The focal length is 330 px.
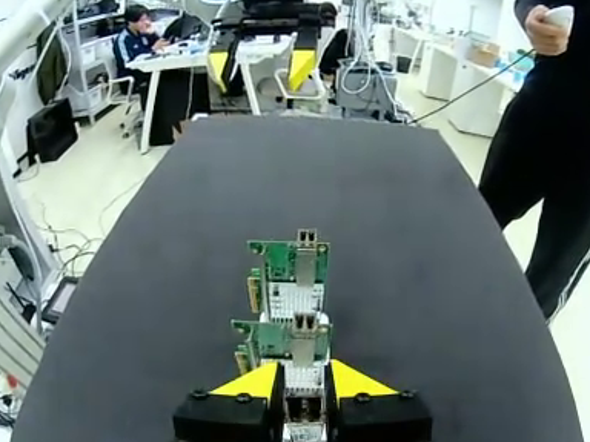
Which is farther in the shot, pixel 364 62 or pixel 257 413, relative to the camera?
pixel 364 62

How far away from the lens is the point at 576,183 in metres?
0.59

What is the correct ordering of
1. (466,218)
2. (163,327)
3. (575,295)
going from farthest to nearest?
(575,295) → (466,218) → (163,327)

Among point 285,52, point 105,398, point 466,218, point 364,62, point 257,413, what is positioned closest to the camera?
point 257,413

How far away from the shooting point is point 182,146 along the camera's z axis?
72.2cm

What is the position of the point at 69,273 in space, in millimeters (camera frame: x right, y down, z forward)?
(-1194, 250, 1399)

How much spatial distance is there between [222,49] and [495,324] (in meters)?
0.45

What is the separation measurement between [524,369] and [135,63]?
2614 mm

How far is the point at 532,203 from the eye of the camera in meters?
0.84

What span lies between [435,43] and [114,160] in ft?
12.39

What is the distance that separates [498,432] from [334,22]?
0.47 m

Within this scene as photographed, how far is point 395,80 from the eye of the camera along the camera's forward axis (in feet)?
7.89

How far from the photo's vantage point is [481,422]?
0.25 metres

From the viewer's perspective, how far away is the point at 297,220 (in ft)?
1.67

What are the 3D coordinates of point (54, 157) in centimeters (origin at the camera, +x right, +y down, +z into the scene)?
(-229.7, -65.8, 243.7)

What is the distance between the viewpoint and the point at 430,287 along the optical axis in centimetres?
39.8

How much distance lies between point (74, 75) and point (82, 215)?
2088 mm

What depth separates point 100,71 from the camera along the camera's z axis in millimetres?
3181

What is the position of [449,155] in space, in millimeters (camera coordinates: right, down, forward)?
(362, -161, 698)

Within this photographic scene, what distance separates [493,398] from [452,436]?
0.231 feet

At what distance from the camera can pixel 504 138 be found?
0.82 m

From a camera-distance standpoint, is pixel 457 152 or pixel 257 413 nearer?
pixel 257 413

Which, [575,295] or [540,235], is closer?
[540,235]
